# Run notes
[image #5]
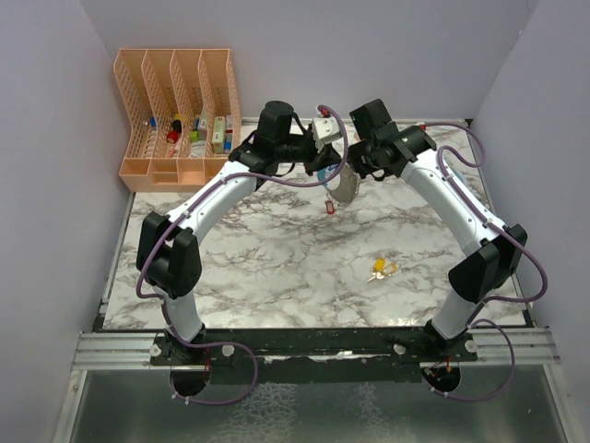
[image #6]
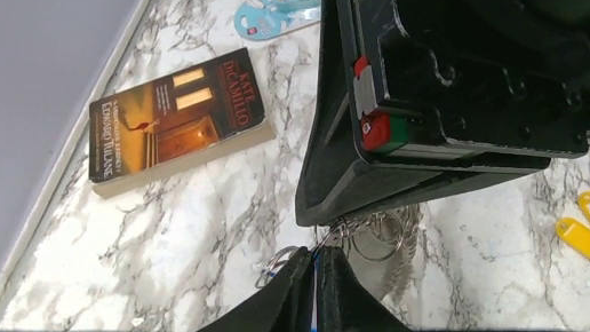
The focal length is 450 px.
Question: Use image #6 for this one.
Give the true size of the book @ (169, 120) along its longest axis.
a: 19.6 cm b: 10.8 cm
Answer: a

